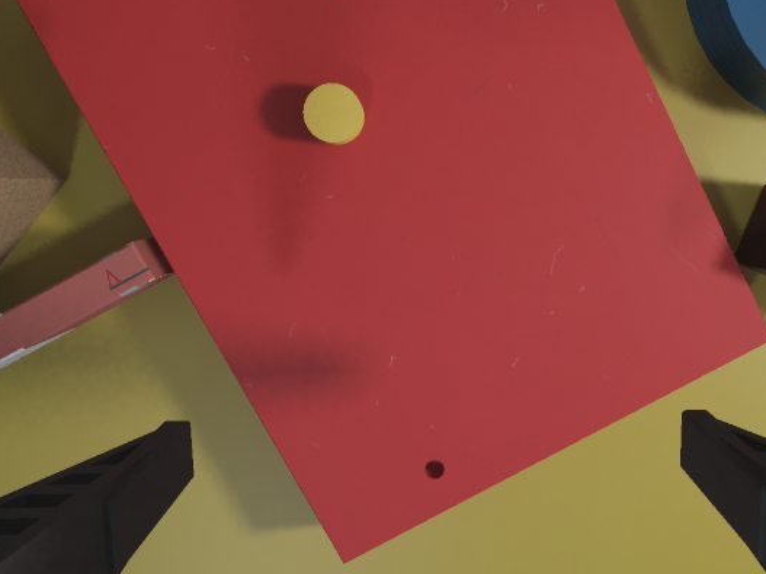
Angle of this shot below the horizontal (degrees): 81
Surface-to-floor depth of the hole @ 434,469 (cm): 0.5
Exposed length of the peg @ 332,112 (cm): 1.0
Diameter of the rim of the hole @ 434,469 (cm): 0.6
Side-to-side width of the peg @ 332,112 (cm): 1.6
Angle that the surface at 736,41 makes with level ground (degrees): 89
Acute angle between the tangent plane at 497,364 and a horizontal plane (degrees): 0
